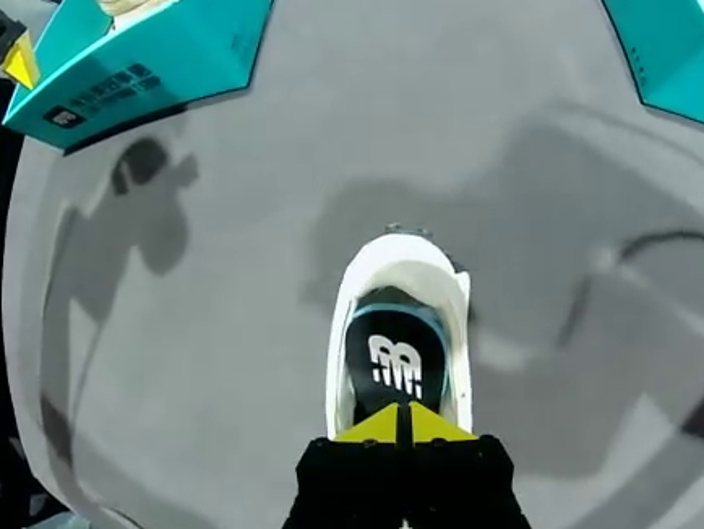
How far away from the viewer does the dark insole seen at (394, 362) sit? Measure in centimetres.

18.9 centimetres.

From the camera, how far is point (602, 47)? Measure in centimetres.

24.3 centimetres.

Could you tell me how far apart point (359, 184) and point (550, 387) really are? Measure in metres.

0.235 metres.

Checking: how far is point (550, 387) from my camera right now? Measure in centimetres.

23.8 centimetres.

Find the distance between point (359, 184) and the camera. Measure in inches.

11.1 inches.

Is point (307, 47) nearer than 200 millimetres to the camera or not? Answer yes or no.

No.

